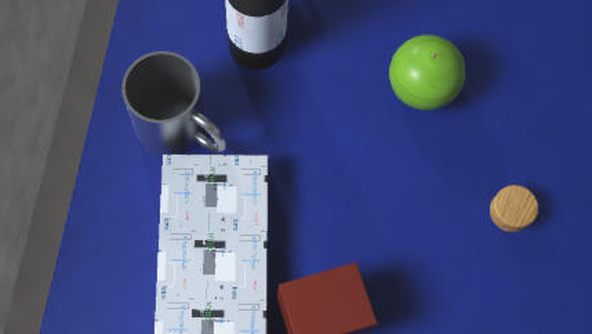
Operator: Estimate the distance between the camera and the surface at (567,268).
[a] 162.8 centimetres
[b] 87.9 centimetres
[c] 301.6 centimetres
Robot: b
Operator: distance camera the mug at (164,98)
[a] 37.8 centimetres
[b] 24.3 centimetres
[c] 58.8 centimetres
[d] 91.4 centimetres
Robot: d
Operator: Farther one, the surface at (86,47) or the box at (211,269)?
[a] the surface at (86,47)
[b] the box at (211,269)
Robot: a
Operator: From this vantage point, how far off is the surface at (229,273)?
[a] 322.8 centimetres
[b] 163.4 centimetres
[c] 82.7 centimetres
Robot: c
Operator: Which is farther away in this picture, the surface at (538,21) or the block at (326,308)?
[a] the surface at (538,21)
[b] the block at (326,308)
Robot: a
